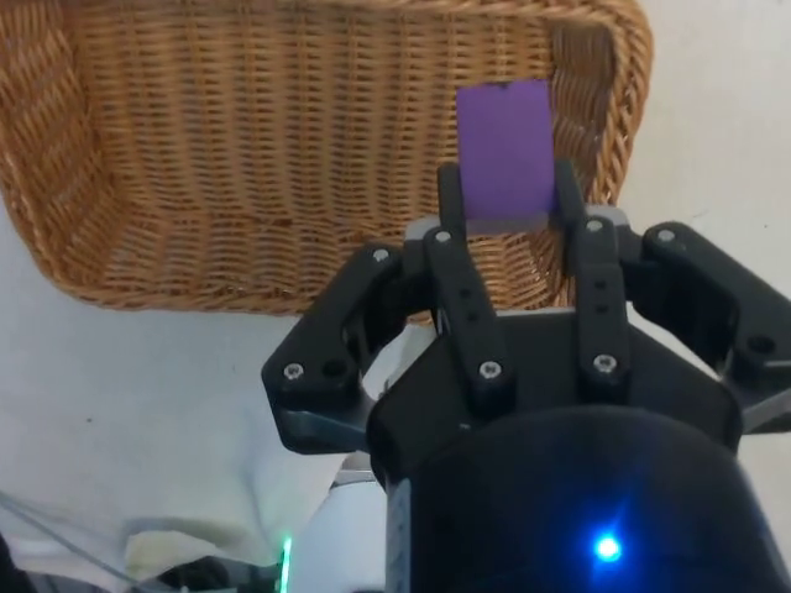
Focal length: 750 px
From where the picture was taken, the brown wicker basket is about 406 mm away.
